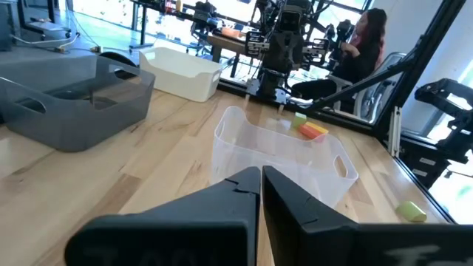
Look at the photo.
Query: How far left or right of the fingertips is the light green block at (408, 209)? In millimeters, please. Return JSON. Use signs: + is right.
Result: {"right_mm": 276}
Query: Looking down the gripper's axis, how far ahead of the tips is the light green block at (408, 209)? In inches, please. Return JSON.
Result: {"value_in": 9}
